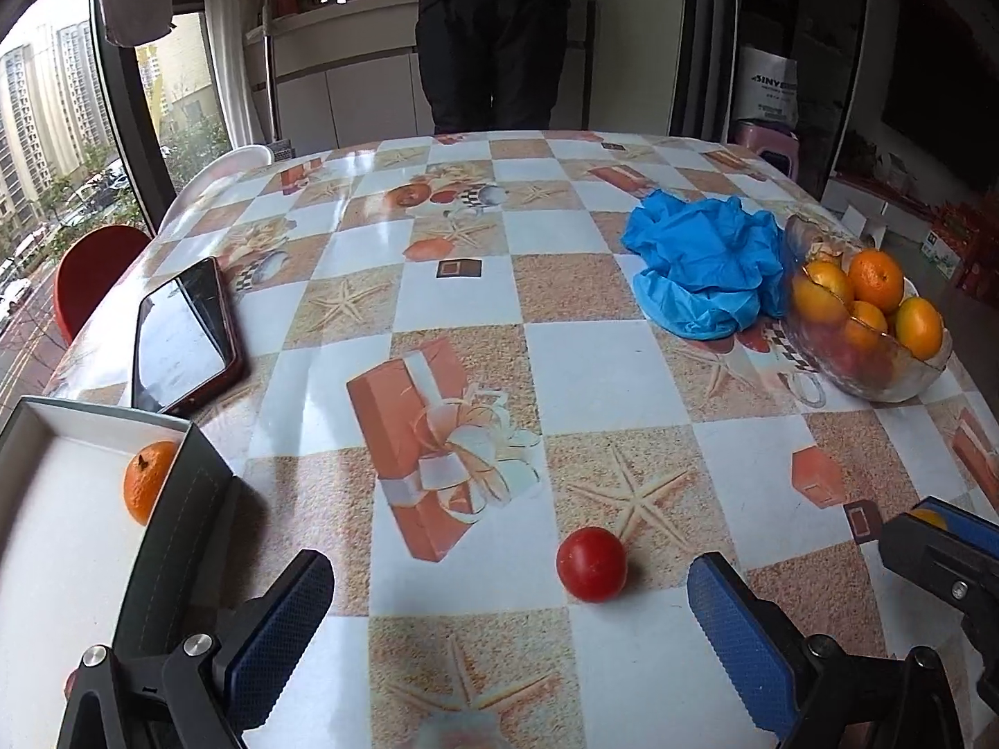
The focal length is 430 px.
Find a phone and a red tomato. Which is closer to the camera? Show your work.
Phone: pixel (186, 343), depth ~ 19.3 cm
Red tomato: pixel (591, 556), depth ~ 11.8 cm
Comparison: 11.8 < 19.3
Closer to the camera: red tomato
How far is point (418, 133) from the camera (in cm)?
117.1
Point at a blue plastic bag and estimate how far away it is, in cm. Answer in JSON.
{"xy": [710, 277], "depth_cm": 19.0}
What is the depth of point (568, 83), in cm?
105.8
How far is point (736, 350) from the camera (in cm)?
19.4
